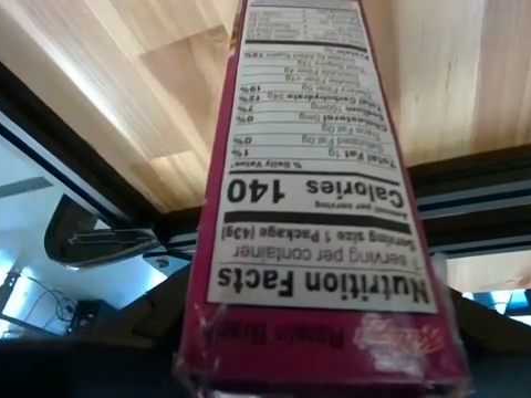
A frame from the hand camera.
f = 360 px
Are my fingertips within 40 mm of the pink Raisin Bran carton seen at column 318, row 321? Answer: no
